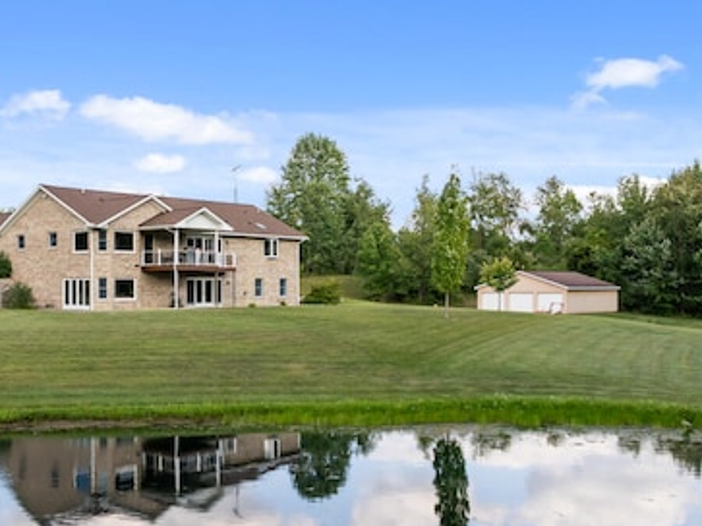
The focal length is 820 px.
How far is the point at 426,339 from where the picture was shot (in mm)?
31890

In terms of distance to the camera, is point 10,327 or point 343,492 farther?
point 10,327

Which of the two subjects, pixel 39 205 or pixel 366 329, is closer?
pixel 366 329

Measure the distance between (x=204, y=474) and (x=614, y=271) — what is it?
60.5m

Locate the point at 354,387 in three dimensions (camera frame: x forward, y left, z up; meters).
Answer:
(23.06, -0.09, -3.51)

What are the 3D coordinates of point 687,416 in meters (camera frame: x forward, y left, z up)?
(20.95, -8.09, -3.76)

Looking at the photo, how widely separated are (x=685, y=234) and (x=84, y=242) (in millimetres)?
47266

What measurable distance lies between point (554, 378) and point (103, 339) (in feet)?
48.7

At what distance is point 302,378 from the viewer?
78.2 feet

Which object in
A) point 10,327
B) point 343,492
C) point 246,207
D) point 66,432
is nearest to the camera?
point 343,492

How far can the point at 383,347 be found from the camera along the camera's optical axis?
29601 mm

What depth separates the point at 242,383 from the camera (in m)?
22.6

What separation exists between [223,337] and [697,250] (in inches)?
1916

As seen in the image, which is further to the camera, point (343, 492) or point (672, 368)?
point (672, 368)

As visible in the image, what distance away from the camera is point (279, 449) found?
17.0m

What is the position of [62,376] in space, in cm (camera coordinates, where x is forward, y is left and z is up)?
(2212, 809, -318)

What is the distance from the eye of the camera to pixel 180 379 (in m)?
22.5

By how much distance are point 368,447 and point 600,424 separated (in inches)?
260

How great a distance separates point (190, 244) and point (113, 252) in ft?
16.2

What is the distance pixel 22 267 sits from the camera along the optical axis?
45452 millimetres

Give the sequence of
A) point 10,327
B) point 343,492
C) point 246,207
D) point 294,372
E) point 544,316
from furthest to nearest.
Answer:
point 246,207
point 544,316
point 10,327
point 294,372
point 343,492

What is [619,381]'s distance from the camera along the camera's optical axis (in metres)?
25.2

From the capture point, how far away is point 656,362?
28.9 meters
